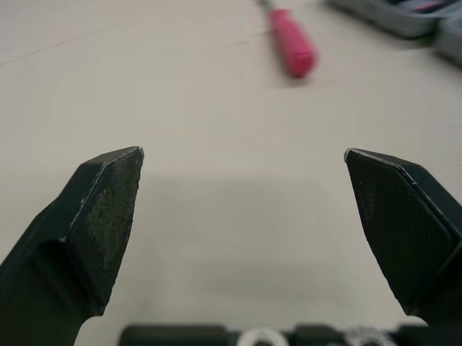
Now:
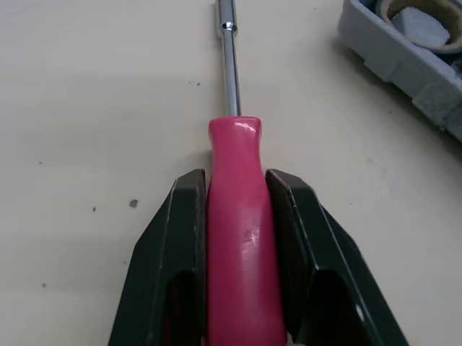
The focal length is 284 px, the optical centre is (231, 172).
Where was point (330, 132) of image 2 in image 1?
[359, 45]
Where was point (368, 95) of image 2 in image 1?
[376, 35]
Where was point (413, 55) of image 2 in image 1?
[393, 15]
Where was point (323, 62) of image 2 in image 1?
[354, 27]
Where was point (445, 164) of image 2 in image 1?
[410, 51]
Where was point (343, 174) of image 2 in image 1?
[366, 55]
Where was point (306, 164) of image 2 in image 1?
[349, 51]
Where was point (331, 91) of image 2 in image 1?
[358, 35]
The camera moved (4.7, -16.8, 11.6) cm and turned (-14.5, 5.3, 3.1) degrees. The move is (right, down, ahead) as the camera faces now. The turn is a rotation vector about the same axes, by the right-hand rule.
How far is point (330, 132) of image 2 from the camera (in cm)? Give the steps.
Match in image 1: (359, 45)
Lens distortion: small
Corrected for the turn = (359, 45) rotated by (14.5, -5.3, -3.1) degrees = (337, -54)
Disparity in y = -54 - 132 = -186 px
Pixels from centre = -54 - 172 = -226 px
Depth = (focal length * move down - pixels from centre * move ahead) / disparity = (284 * (-16.8) - (-226) * 11.6) / (-186) = (-4771.2 - (-2621.6)) / (-186) = -2149.6 / (-186) = 11.6 cm
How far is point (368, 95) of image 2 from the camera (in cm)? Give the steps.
Match in image 1: (376, 35)
Lens distortion: small
Corrected for the turn = (376, 35) rotated by (14.5, -5.3, -3.1) degrees = (356, -68)
Disparity in y = -68 - 95 = -163 px
Pixels from centre = -68 - 172 = -240 px
Depth = (focal length * move down - pixels from centre * move ahead) / disparity = (284 * (-16.8) - (-240) * 11.6) / (-163) = (-4771.2 - (-2784)) / (-163) = -1987.2 / (-163) = 12.2 cm
